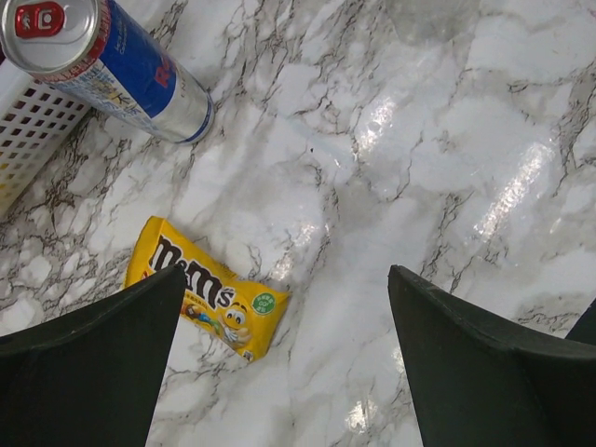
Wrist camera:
Direction check: does moving the soda can at pixel (84, 47) to the yellow candy bag at pixel (238, 311) mean going left or right in the image?
right

Seen from the camera, does the soda can at pixel (84, 47) have to move closer or farther to get over to the yellow candy bag at pixel (238, 311)?
farther

To reach the soda can at pixel (84, 47) in this image, which way should the yellow candy bag at pixel (238, 311) go vertically?
up

